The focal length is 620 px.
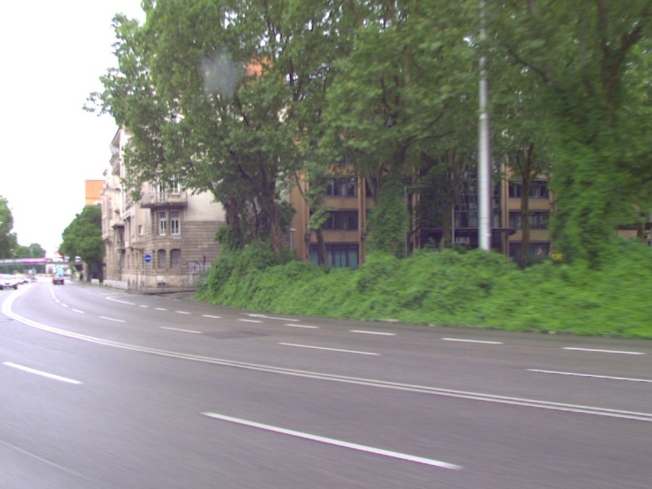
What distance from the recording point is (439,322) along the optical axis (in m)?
20.5

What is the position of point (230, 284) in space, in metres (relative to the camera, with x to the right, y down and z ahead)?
(-5.40, 2.16, 34.19)

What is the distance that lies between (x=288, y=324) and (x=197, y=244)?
123 feet

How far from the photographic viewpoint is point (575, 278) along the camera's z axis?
65.4 ft

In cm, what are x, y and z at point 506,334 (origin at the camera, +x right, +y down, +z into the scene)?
(516, 254, 1851)

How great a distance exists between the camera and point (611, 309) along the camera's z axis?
18152 mm

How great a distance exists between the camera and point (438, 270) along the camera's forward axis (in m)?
21.9

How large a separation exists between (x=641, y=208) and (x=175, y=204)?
4303cm

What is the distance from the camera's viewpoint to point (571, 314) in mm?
18386

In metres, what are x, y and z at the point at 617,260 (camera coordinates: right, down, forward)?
(8.95, 0.52, 20.25)

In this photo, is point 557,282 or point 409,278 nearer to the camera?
point 557,282

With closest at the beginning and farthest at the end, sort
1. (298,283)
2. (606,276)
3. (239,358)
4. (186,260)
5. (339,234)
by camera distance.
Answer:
(239,358) < (606,276) < (298,283) < (186,260) < (339,234)

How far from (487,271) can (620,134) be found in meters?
6.01

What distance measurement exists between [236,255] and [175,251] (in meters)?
18.9

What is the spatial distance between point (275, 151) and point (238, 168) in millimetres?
3707

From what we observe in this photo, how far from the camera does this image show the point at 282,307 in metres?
27.3

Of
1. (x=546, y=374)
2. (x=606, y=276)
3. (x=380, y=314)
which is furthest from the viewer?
(x=380, y=314)

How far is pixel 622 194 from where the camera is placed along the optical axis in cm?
2185

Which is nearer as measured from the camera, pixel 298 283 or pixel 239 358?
pixel 239 358

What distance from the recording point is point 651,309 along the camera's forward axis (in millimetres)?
17276

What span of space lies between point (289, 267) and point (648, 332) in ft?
69.0

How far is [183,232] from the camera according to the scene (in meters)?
56.9

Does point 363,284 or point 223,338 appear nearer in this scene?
point 223,338
